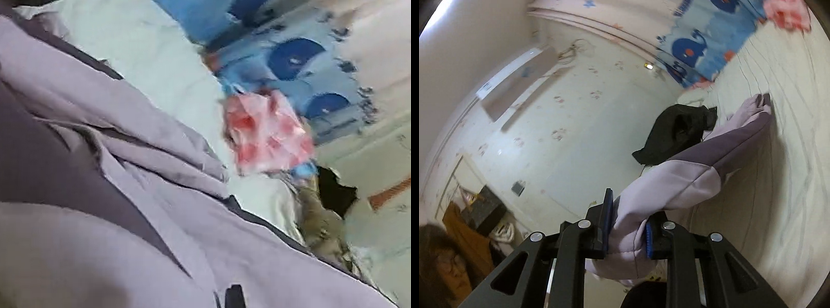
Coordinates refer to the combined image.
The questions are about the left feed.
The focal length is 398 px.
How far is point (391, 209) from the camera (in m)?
1.727
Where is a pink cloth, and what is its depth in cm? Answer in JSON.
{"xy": [262, 132], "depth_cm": 120.8}
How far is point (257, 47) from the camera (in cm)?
122.9
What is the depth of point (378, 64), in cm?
142.1
